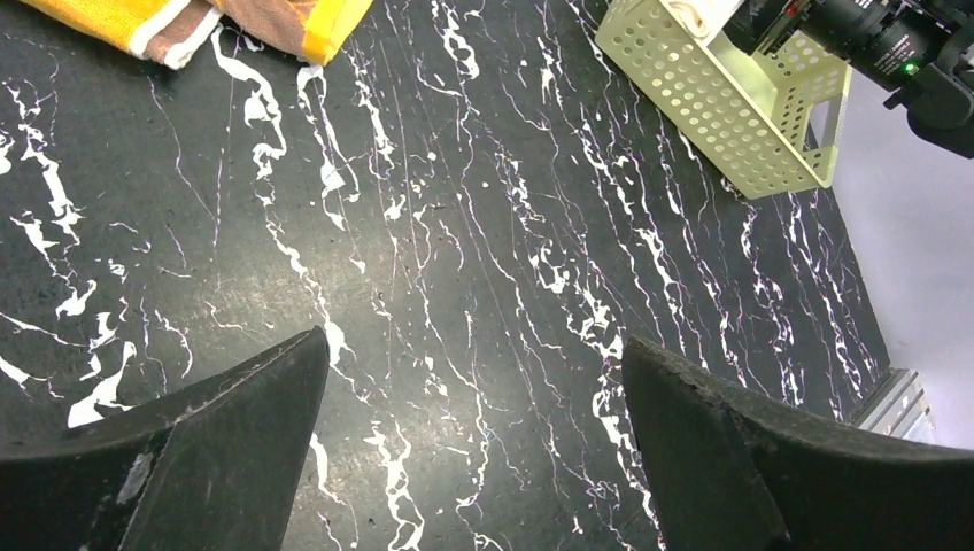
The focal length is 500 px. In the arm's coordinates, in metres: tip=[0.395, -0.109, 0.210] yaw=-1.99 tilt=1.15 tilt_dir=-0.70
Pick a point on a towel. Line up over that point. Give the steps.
Towel: at (156, 29)
Where the gripper would land: (315, 360)
Error right in the picture ≈ -0.105 m
Error up in the picture ≈ 0.177 m
Picture right, in the arm's axes = (cos(yaw), sin(yaw)) = (cos(-1.99), sin(-1.99)) = (-0.407, -0.913)
Picture up, in the arm's axes = (-sin(yaw), cos(yaw)) = (0.913, -0.407)
Move = error right · picture right + error up · picture up = -0.105 · (-0.407, -0.913) + 0.177 · (0.913, -0.407) = (0.204, 0.024) m
Target = tip + move = (0.395, -0.109) + (0.204, 0.024) = (0.599, -0.085) m
Distance to move = √(0.204² + 0.024²) = 0.205 m
Lined up before the move (within 0.02 m)? 0.205 ≥ 0.02, so no
